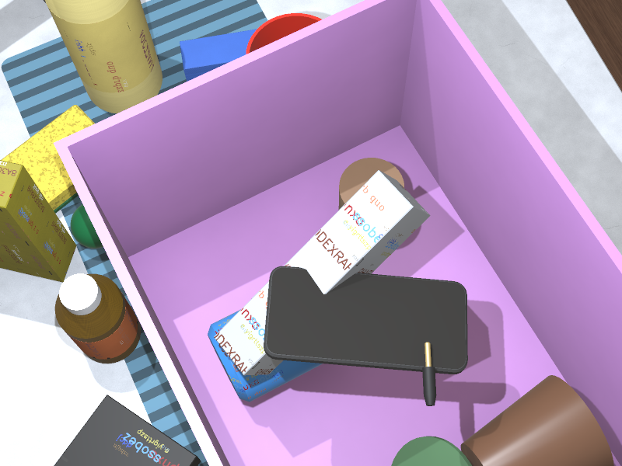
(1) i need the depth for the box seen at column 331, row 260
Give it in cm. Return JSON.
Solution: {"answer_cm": 69.8}
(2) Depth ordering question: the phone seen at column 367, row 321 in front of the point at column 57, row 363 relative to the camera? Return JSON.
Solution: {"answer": true}
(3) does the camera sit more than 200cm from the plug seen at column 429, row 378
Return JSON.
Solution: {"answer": false}
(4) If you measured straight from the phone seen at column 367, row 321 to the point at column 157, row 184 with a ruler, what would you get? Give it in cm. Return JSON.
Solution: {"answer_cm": 21.7}
